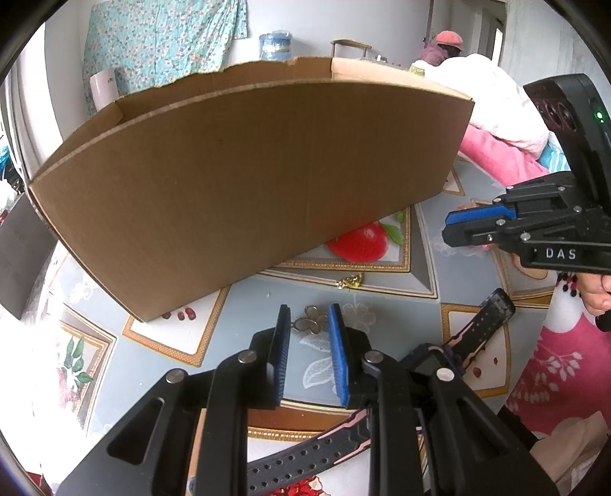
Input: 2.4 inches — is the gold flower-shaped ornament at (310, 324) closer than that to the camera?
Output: no
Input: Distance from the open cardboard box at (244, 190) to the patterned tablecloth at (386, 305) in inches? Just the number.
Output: 4.1
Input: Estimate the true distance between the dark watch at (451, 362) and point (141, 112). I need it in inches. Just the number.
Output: 13.7
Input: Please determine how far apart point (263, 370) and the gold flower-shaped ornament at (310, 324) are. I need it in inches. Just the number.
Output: 2.3
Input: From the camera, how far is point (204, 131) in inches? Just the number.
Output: 2.7
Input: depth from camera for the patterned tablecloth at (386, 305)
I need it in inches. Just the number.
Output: 5.4
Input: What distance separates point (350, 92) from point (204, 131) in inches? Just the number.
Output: 2.5
